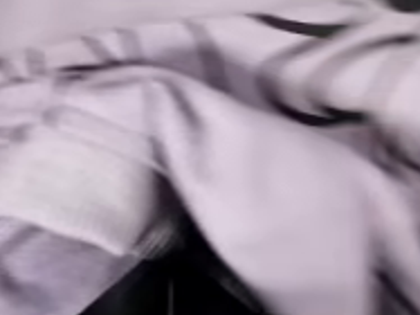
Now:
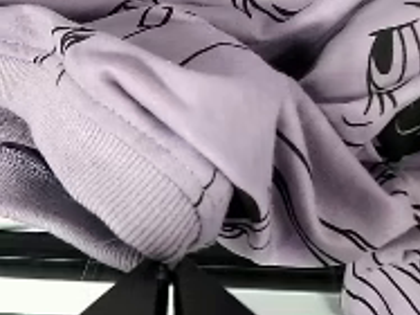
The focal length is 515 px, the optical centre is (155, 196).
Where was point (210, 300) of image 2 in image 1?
on the gripper
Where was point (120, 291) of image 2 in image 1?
on the gripper
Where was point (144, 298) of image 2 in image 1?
on the gripper
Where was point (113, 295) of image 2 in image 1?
on the gripper
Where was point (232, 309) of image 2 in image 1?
on the gripper
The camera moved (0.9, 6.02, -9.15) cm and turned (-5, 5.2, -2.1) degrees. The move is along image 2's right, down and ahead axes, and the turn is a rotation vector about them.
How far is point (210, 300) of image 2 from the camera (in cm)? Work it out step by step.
In image 1: it moves with the camera, so can't triangulate
Depth by eye: about 15.0 cm
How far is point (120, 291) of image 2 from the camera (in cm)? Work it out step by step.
In image 1: it moves with the camera, so can't triangulate
Depth by eye: about 15.5 cm
